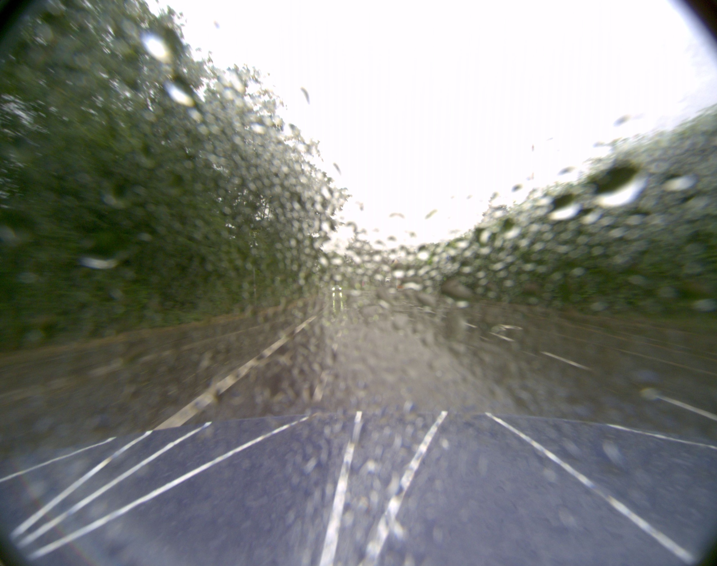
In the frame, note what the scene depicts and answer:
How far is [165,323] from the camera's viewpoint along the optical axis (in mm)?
8048

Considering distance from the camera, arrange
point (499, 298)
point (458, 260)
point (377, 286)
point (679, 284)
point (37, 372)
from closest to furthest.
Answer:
1. point (37, 372)
2. point (679, 284)
3. point (499, 298)
4. point (458, 260)
5. point (377, 286)

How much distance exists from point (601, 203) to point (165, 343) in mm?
12927

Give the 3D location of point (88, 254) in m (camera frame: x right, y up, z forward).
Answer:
(-7.23, 0.85, 6.72)

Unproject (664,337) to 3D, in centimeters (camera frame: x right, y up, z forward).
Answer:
(715, -120, 590)

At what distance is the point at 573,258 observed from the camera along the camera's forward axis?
8.75m

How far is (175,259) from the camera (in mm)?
8344

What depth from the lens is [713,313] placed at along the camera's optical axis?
5.61 meters

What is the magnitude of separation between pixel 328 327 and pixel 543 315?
27.2 ft

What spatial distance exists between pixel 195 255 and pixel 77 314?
3.51 m

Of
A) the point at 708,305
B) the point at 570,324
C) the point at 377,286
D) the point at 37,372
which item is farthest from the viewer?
the point at 377,286

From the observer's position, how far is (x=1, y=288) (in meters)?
4.83

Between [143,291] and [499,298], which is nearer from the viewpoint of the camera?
[143,291]

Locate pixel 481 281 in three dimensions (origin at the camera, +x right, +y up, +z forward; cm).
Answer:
(760, 29, 1573)

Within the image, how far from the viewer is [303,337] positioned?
7.88 m

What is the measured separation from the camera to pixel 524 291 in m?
11.7

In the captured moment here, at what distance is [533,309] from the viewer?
1119 cm

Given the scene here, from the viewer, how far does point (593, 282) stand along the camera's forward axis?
8.15 meters

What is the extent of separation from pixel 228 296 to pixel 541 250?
13.4 metres

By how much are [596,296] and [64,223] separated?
15.6 meters

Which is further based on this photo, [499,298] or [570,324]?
[499,298]

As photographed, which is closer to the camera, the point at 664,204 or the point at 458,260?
the point at 664,204

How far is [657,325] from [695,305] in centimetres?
83
